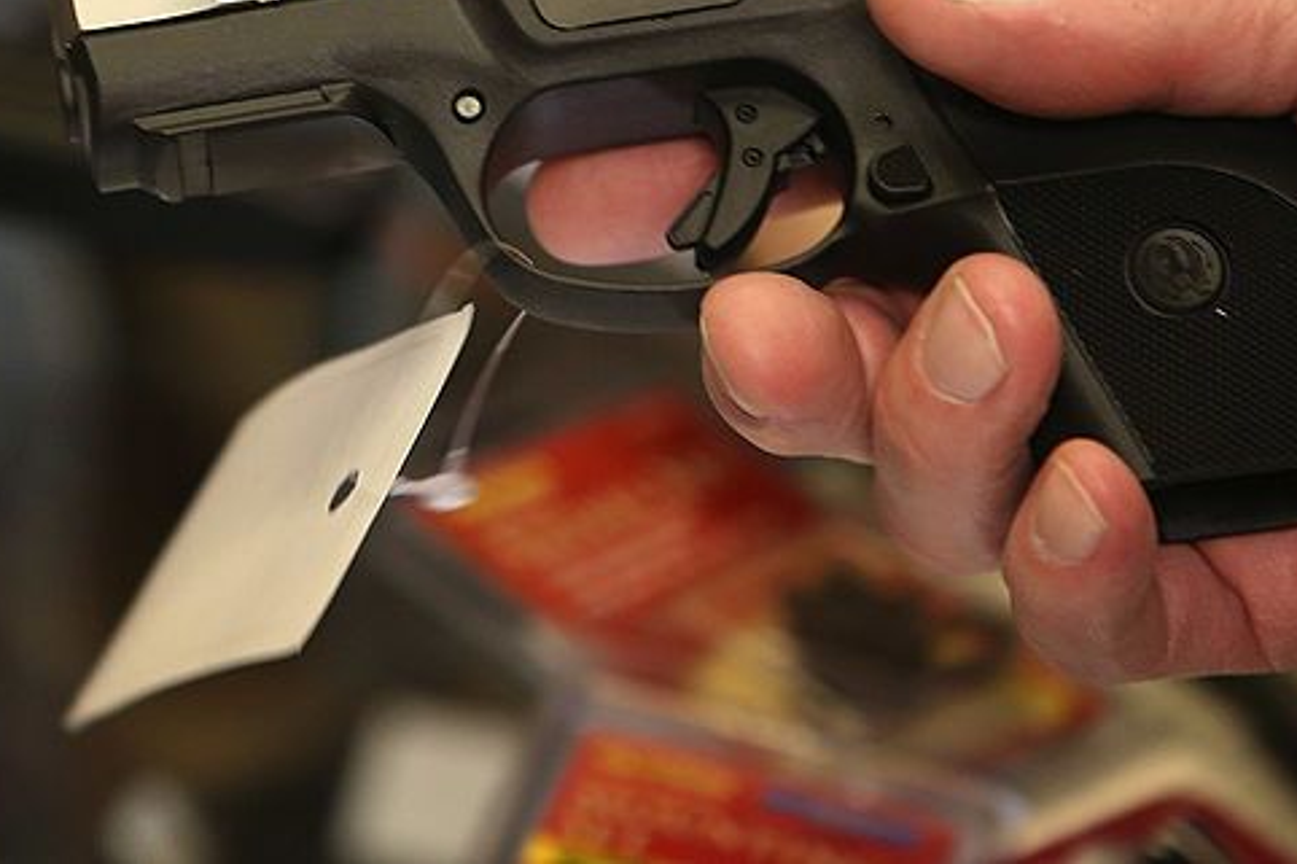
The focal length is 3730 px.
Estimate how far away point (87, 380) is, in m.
0.60
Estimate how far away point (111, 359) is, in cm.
60.3
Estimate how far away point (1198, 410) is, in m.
0.45
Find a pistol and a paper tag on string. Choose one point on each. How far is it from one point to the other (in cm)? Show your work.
Pistol: pixel (795, 71), depth ≈ 46.6 cm
Paper tag on string: pixel (275, 518), depth ≈ 46.5 cm
Difference across the image ≈ 8.5 cm
Depth difference = 46.6 - 46.5 = 0.1 cm
Distance = √(difference across the image² + depth difference²) = √(8.5² + 0.1²) = 8.5 cm
